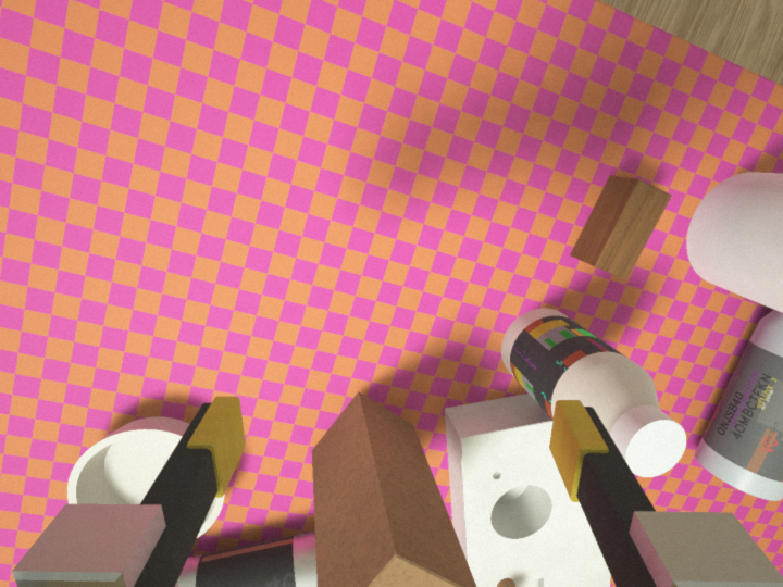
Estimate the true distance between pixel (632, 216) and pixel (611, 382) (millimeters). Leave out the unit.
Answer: 102
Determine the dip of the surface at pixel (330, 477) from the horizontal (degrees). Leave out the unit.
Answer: 90
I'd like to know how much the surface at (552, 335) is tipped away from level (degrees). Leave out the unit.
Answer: 90
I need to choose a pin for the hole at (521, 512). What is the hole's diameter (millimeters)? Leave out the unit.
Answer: 43
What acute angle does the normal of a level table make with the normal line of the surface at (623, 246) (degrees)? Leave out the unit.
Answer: 0
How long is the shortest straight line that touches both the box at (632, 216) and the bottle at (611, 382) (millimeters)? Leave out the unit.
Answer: 36
